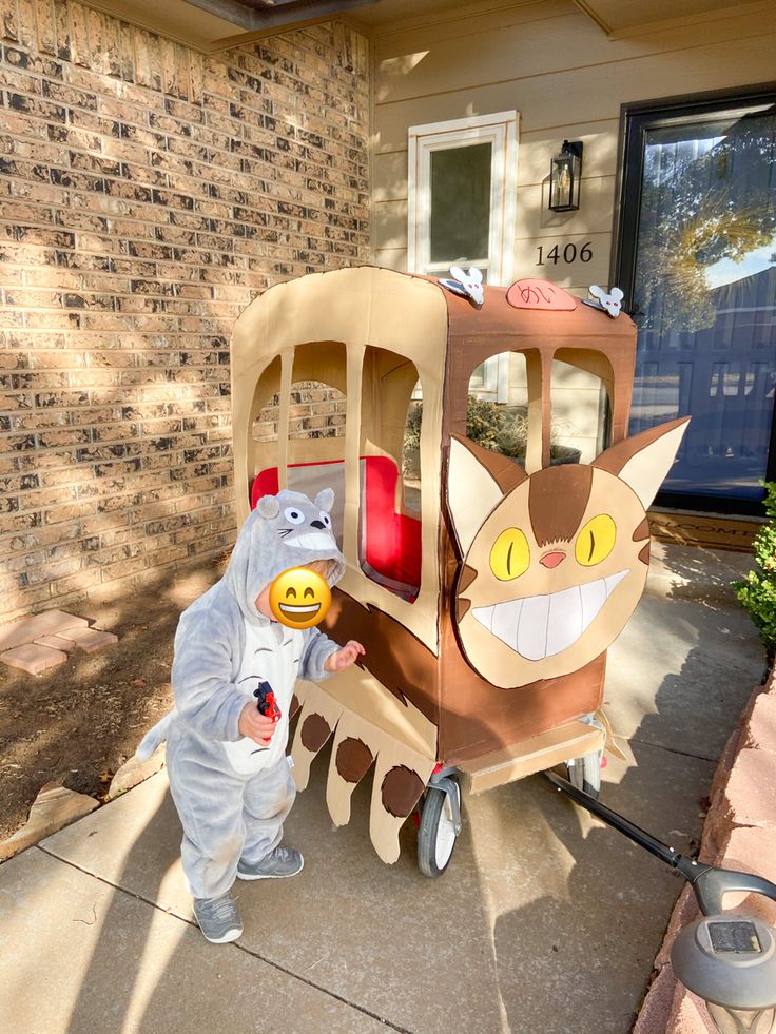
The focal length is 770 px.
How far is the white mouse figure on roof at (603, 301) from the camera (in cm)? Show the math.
Opposite edges: (588, 290), (622, 305)
True span ≈ 11.5 cm
Span in pixels = sqrt((622 - 588)^2 + (305 - 290)^2) = 37 px
Depth = focal length * true span / span in pixels = 770 * 11.5 / 37 = 239.3 cm
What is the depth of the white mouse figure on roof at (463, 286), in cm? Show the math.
Opposite edges: (439, 278), (483, 303)
True span ≈ 13.2 cm
Span in pixels = sqrt((483 - 439)^2 + (303 - 278)^2) = 51 px
Depth = focal length * true span / span in pixels = 770 * 13.2 / 51 = 199.3 cm
